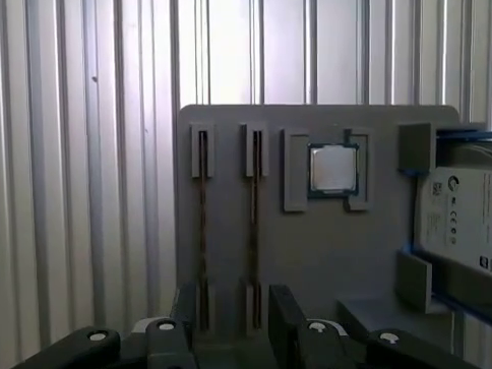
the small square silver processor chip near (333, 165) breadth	0.033 metres
